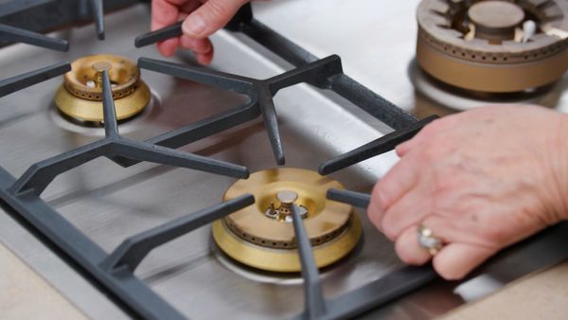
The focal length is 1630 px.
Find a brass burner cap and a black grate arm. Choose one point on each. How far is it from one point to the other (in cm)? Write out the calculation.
Brass burner cap: pixel (275, 230), depth: about 81.6 cm
Black grate arm: pixel (115, 151), depth: about 86.2 cm
Offset across the image: about 9.4 cm
Depth offset = 86.2 - 81.6 = 4.6 cm
Total distance = sqrt(offset across the image^2 + depth offset^2) = sqrt(9.4^2 + 4.6^2) = 10.5 cm
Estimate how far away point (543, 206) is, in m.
0.799
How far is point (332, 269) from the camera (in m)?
0.820
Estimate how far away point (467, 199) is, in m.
0.793
